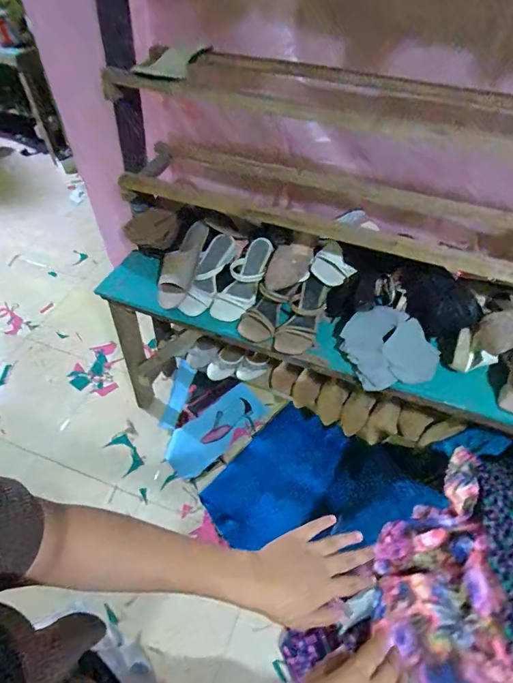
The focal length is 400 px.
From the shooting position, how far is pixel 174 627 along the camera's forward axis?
1043mm

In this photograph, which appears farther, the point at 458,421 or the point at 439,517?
the point at 458,421

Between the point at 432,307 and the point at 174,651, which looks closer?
the point at 432,307

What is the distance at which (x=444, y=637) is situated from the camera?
0.556 m

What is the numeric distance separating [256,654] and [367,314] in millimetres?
891

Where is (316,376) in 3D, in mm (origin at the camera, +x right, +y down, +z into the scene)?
(185, 109, 1245)

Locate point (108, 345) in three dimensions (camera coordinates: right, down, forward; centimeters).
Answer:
(-59.2, 1.5, 160.6)

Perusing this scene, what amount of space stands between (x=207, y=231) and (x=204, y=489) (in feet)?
2.588

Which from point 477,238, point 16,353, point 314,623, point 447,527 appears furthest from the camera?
point 16,353

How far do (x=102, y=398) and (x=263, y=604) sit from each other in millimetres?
1272

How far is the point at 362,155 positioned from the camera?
92.7cm

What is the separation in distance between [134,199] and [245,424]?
0.853 metres

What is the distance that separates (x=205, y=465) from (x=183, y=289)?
65.2cm

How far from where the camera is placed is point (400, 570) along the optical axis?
0.676 metres

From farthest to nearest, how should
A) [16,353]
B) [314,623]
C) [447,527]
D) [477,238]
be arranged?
[16,353] > [477,238] > [447,527] > [314,623]

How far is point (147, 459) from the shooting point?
135.3cm

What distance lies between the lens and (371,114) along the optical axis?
0.845 m

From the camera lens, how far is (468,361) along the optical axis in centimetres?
81.2

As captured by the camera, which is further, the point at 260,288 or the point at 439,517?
the point at 260,288

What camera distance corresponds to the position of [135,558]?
0.371 metres

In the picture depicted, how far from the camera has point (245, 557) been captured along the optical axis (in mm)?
397

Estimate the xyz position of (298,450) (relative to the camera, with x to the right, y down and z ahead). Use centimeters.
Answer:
(13.9, 36.0, 133.3)

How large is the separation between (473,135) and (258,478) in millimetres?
1078
